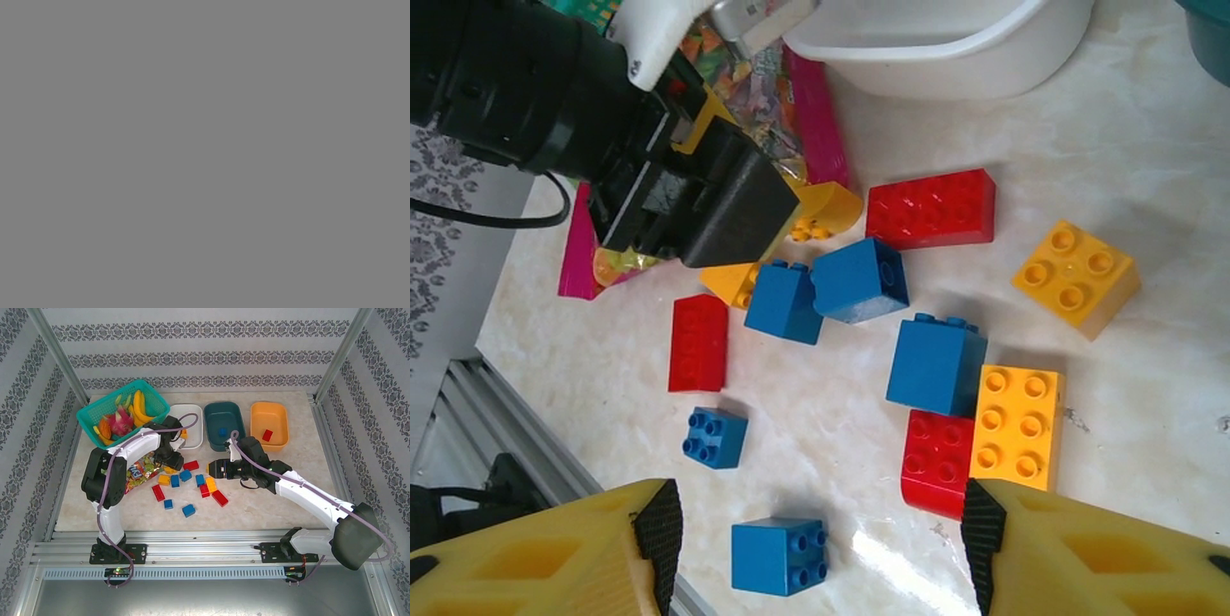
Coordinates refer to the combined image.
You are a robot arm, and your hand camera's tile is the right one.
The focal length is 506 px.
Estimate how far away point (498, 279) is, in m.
0.641
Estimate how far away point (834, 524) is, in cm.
27.1
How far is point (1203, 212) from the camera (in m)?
0.201
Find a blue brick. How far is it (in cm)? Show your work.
Pixel: (779, 556)
Endpoints: (731, 557), (827, 557)
Size in pixels = 827 - 731 = 96 px
Real size ~ 5.1 cm
Distance = focal length * real size / size in pixels = 506 * 5.1 / 96 = 26.9 cm
